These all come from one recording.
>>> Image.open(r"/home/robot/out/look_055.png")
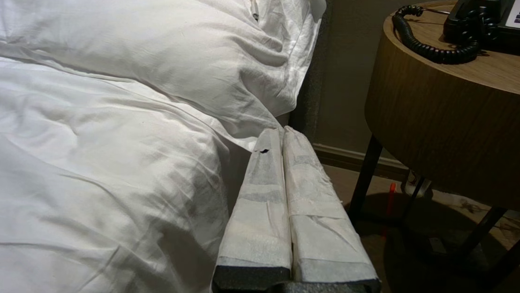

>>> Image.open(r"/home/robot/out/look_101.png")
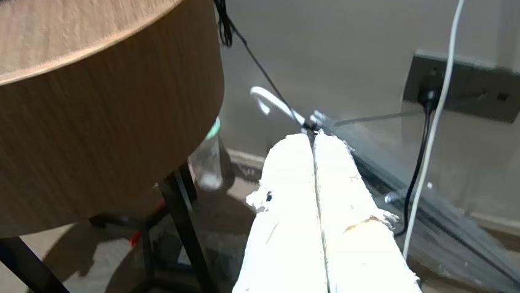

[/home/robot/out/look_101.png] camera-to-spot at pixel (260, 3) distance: 635 mm
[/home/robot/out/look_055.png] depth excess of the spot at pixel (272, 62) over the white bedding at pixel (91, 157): 162 mm
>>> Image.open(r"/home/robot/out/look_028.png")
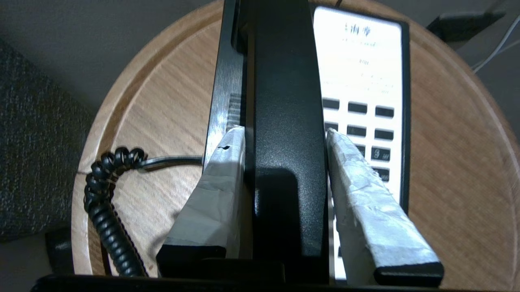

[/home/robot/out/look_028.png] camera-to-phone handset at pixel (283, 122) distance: 106 mm
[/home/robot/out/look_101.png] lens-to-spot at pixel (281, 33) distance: 659 mm
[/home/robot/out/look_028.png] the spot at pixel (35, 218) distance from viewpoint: 332 mm
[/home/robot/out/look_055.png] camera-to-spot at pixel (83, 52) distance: 390 mm
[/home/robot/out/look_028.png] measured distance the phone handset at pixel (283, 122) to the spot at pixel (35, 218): 386 mm
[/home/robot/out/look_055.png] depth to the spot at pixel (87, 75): 392 mm
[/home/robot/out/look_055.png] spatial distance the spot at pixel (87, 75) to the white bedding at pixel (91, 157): 170 mm
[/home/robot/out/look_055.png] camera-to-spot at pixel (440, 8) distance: 540 mm
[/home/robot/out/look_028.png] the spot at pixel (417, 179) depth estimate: 255 mm
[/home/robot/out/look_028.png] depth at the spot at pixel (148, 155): 210 mm
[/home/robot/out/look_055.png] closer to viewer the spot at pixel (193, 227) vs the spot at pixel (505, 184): the spot at pixel (193, 227)
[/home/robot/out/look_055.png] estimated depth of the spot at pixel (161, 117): 332 mm
